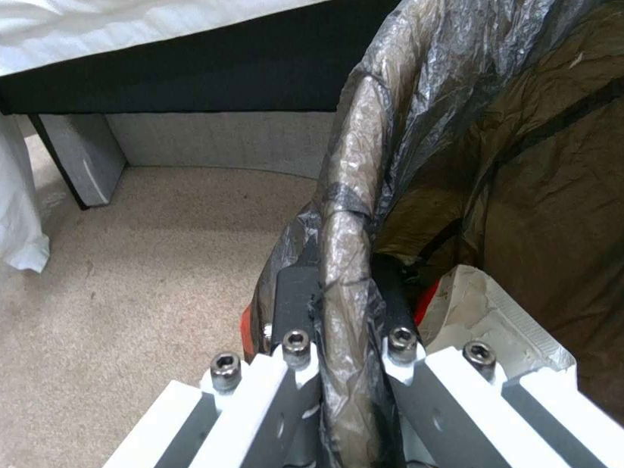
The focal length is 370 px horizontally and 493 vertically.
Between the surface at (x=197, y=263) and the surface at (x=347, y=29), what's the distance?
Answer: 374 mm
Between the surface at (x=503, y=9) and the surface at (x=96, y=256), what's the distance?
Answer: 671 mm
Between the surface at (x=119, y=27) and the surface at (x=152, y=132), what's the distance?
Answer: 284 mm
